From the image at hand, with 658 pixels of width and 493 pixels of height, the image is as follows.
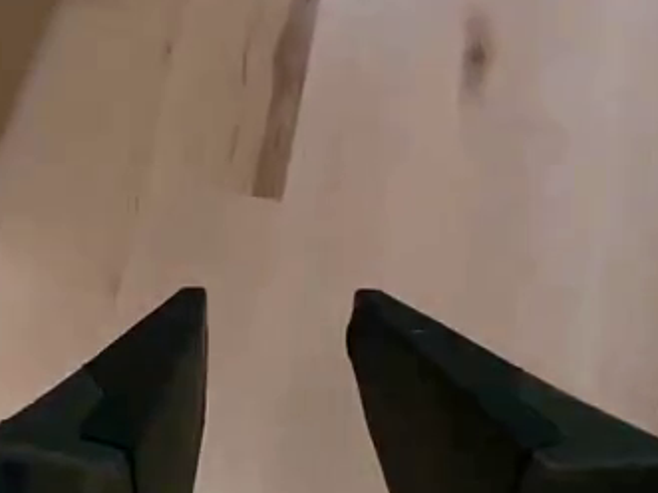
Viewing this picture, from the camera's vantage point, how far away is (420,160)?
0.19 m

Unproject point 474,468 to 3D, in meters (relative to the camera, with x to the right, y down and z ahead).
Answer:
(0.014, 0.022, 0.070)

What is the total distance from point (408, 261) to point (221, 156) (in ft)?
0.20

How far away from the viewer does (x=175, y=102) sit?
19.2 centimetres

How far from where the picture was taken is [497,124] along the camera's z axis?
19.3 cm

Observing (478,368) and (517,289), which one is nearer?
(478,368)

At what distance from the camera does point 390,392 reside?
9.1cm

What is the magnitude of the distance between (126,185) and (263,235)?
0.04 m

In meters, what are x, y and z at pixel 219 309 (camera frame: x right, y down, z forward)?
(-0.031, 0.017, 0.178)

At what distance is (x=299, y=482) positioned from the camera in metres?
0.17

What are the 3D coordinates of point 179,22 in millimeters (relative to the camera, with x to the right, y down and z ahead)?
(-48, -71, 198)

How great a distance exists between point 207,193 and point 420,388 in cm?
11.9

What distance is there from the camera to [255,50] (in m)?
0.20

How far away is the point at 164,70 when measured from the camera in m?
0.19

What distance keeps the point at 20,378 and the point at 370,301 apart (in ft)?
0.39

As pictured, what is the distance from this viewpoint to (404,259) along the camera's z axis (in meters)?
0.18

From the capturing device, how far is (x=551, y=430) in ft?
0.21

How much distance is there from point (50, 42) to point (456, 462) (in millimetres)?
183

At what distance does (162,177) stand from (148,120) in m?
0.02

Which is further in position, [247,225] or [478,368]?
[247,225]
